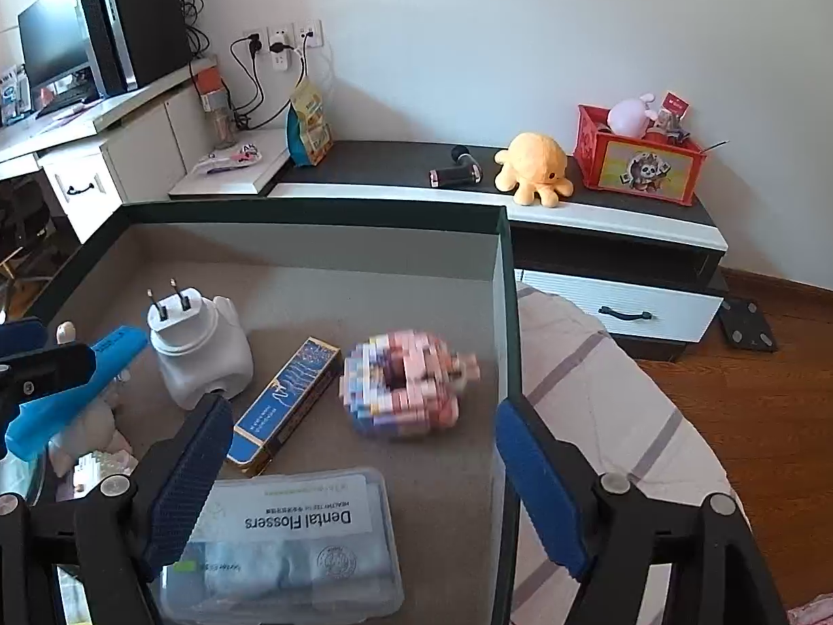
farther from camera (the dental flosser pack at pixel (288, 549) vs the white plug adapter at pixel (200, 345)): the white plug adapter
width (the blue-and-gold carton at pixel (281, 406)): 23 mm
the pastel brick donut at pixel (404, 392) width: 60 mm
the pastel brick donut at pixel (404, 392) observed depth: 178 mm
